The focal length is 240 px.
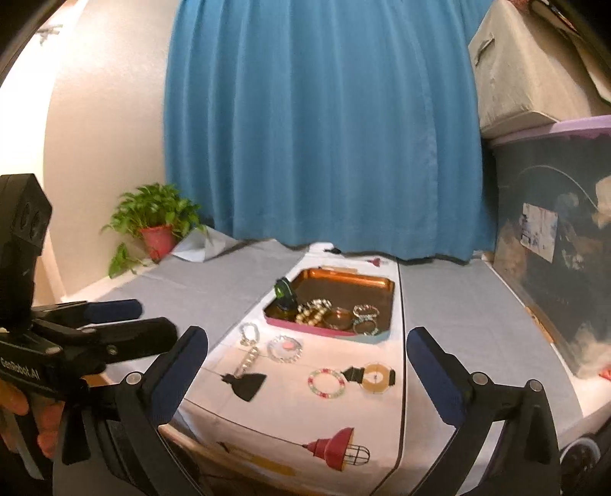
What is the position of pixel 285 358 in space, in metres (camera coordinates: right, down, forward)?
(-0.033, 0.163, 0.358)

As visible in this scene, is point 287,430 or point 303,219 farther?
point 303,219

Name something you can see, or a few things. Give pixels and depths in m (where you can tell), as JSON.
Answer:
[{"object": "blue curtain", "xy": [325, 134], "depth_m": 0.718}, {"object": "clear bead bracelet", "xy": [285, 349]}, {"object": "potted plant", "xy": [157, 225], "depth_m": 0.758}, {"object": "silver chain bracelet", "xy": [249, 333]}, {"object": "purple lid", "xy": [552, 131]}, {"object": "white printed cloth", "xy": [302, 412], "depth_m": 0.256}]

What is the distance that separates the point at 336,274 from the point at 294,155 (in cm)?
41.6

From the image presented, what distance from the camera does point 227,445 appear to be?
0.841 ft

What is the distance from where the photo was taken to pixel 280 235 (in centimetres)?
88.8

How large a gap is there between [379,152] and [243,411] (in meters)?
0.72

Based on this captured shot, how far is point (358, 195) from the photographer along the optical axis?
27.46 inches

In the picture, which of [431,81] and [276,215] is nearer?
[431,81]

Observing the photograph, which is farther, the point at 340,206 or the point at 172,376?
the point at 340,206

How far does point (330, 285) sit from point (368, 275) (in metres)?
0.13

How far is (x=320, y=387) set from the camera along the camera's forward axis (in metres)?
0.30

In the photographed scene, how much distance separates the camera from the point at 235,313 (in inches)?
19.08

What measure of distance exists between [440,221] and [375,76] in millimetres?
507

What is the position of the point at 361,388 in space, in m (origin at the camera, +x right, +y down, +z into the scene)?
(0.078, 0.183, 0.289)

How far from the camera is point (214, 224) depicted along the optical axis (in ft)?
2.94

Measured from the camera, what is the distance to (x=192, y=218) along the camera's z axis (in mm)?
763

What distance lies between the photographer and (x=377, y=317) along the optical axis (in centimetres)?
45.4
